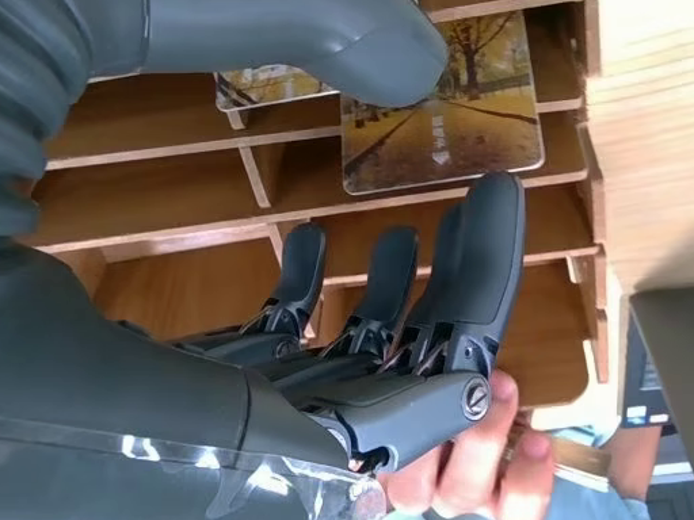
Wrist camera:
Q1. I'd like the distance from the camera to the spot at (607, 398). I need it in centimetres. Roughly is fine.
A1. Estimated at 52 cm.

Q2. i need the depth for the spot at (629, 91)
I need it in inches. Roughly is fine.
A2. The camera is 10 in from the spot at (629, 91).

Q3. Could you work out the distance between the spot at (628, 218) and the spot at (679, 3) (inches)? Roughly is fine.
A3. About 5 in apart.

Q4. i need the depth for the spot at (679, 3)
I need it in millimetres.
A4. The camera is 215 mm from the spot at (679, 3).

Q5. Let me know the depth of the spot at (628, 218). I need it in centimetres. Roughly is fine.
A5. Close to 31 cm.

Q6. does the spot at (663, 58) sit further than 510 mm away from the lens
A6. No

